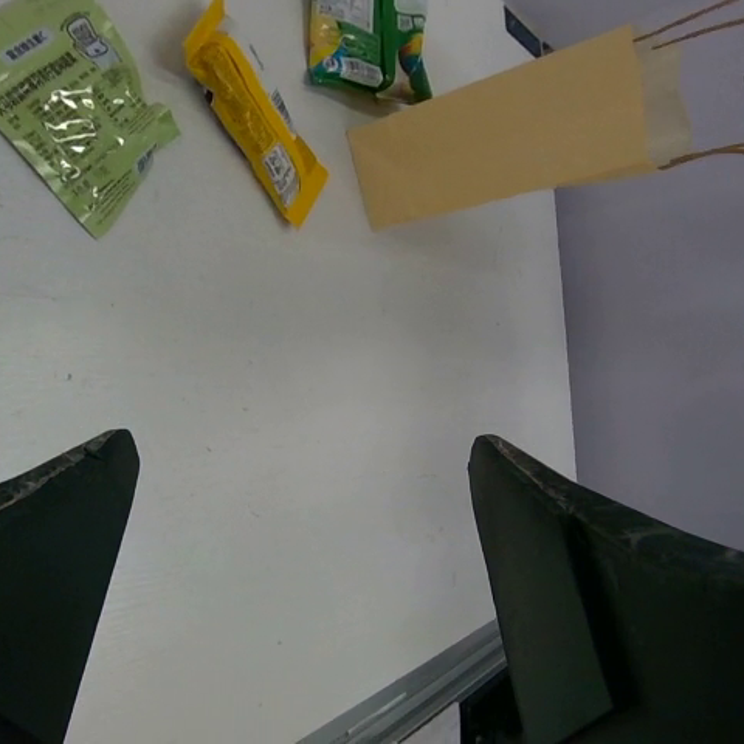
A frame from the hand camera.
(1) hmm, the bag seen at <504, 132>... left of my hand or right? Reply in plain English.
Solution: The bag seen at <504, 132> lies to the gripper's right.
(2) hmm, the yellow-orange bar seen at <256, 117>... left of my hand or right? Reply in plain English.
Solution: The yellow-orange bar seen at <256, 117> lies to the gripper's left.
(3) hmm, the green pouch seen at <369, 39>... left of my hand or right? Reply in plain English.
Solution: The green pouch seen at <369, 39> lies to the gripper's right.
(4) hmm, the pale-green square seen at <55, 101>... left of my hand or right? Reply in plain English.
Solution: The pale-green square seen at <55, 101> lies to the gripper's left.
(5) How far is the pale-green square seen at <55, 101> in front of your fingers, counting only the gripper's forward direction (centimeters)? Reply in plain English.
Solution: Ignoring sideways offset, the pale-green square seen at <55, 101> is ahead of the fingertips along the gripper's pointing direction by 21.7 cm.
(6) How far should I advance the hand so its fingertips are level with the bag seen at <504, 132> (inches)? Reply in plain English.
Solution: Projected onto the approach axis, the distance from the fingertips to the bag seen at <504, 132> comes to 12.0 in.
